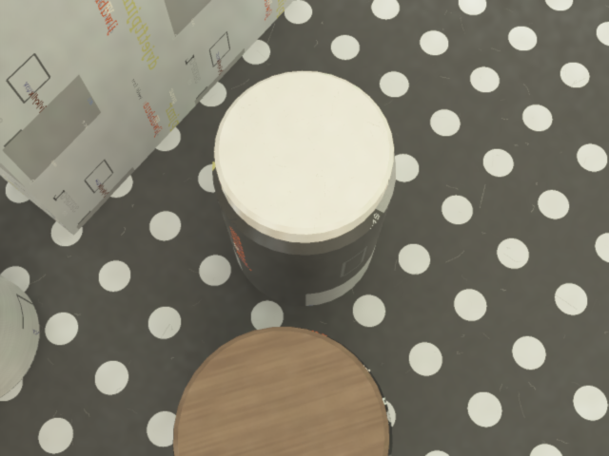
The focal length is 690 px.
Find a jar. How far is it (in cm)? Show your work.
Location: (304, 184)
Endpoints: (214, 188), (393, 188)
Span in the image = 393 - 214 = 179 px
Actual span ≈ 7.7 cm
Depth = focal length · actual span / span in the image = 690 · 7.7 / 179 = 29.7 cm
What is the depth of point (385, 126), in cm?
28.7
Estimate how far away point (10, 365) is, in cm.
35.3
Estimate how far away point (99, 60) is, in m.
0.319
